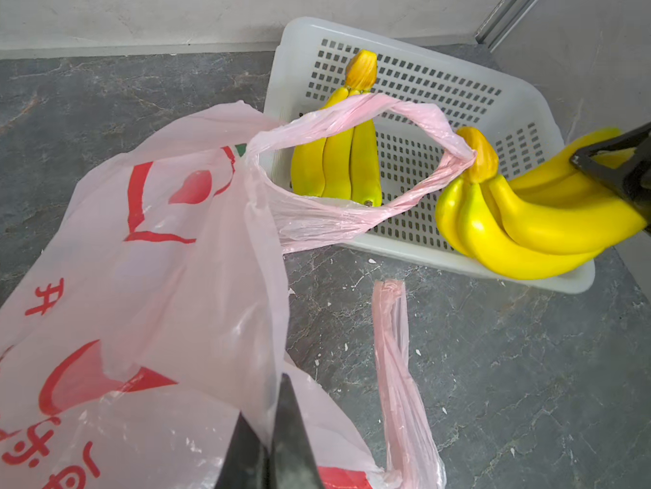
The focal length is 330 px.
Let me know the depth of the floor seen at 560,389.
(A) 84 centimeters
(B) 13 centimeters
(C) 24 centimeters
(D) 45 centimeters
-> (D) 45 centimeters
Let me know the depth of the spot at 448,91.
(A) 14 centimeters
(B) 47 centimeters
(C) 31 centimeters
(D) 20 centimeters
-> (B) 47 centimeters
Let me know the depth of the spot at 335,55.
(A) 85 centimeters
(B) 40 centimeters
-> (B) 40 centimeters
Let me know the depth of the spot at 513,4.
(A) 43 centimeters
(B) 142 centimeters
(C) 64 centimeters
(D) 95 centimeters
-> (C) 64 centimeters
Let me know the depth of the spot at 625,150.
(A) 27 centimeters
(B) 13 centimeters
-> (A) 27 centimeters
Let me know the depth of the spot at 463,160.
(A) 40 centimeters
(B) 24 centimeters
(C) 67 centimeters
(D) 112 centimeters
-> (B) 24 centimeters
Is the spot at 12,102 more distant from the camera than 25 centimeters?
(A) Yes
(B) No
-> (A) Yes
